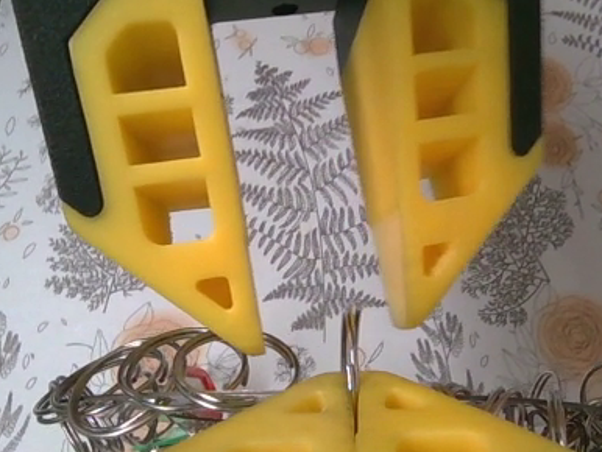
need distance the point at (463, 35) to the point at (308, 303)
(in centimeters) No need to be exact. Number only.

21

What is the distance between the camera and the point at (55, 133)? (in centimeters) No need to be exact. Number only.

9

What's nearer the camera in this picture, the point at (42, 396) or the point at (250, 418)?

point at (250, 418)

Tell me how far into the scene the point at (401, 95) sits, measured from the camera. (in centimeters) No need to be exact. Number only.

9

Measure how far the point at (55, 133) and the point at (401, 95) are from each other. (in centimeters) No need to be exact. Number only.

5

